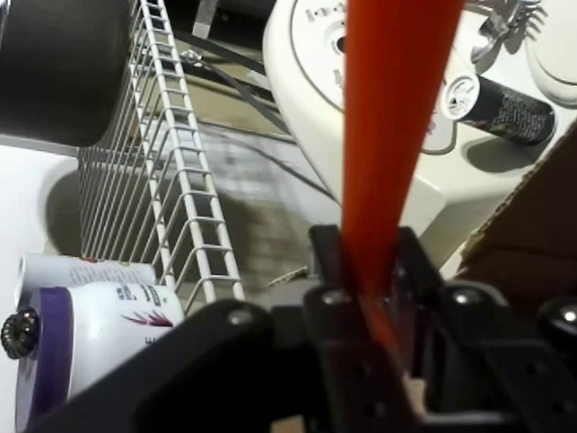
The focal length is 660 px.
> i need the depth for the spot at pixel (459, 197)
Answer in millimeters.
560 millimeters
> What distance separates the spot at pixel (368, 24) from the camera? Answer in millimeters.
105 millimeters
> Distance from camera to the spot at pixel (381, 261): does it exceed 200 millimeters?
No
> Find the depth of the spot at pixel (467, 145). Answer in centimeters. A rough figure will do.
59 centimeters
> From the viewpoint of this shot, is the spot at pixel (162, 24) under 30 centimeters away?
No
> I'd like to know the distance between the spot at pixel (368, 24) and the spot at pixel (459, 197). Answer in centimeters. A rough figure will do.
47 centimeters
